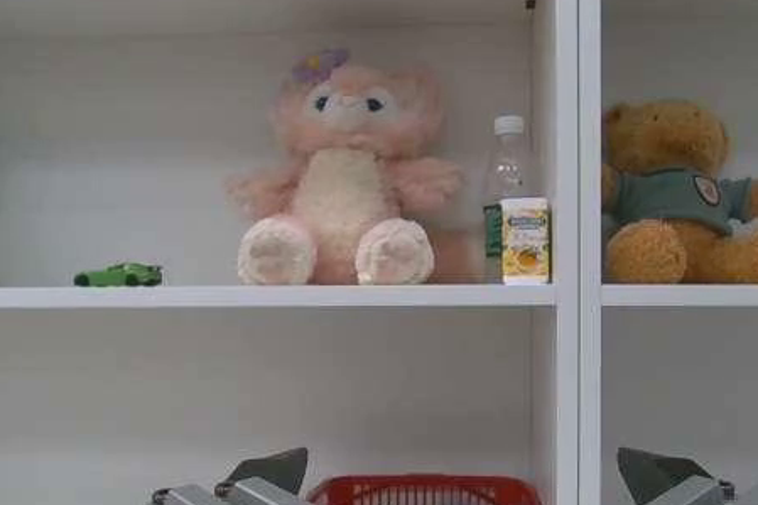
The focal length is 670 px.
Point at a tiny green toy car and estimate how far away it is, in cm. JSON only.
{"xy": [117, 276], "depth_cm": 63.7}
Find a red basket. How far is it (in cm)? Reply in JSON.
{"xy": [424, 495], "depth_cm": 81.2}
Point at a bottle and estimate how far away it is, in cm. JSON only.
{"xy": [508, 164], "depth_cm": 69.1}
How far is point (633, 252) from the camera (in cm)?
58.6
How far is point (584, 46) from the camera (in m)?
0.57
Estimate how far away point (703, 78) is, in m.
0.80
